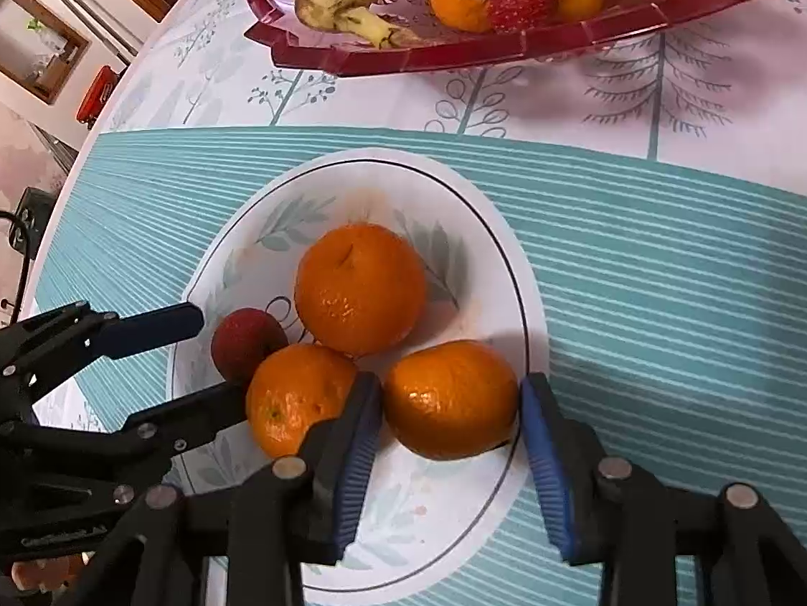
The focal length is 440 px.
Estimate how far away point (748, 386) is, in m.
0.111
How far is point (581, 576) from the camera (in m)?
0.110
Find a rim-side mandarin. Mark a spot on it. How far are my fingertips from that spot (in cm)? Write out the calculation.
Where the fingertips would meet: at (453, 390), depth ≈ 12.9 cm
Rim-side mandarin: at (452, 398), depth ≈ 11.0 cm
Ahead = object depth − fingertip depth = 11.0 − 12.9 = -1.9 cm
Right of the fingertips ≈ 0.0 cm
Down from the fingertips ≈ -0.3 cm
Distance = √(ahead² + right² + down²) = √((-1.9)² + 0.0² + (-0.3)²) = 1.9 cm
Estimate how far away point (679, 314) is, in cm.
12.7
